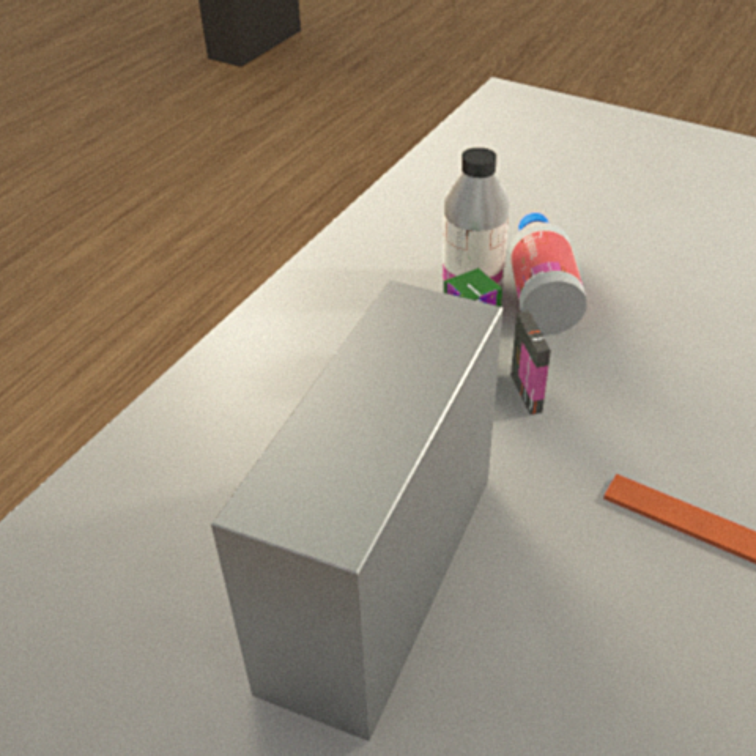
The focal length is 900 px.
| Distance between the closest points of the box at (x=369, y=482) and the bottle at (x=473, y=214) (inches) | 7.6 |
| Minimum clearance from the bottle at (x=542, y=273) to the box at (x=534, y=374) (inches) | 2.1 |
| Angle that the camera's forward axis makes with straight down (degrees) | 48 |
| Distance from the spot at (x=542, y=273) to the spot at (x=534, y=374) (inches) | 4.7 |
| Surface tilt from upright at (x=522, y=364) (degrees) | 0 |
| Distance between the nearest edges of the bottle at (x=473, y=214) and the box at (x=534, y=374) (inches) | 3.8 |
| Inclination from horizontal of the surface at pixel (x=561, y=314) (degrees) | 90 |
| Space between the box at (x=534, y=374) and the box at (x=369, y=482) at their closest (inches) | 3.1 |
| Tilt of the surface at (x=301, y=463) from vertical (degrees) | 90 |
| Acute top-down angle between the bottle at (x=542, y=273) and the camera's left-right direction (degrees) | 89 |
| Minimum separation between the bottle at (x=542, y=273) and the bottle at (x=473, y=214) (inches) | 0.3 |
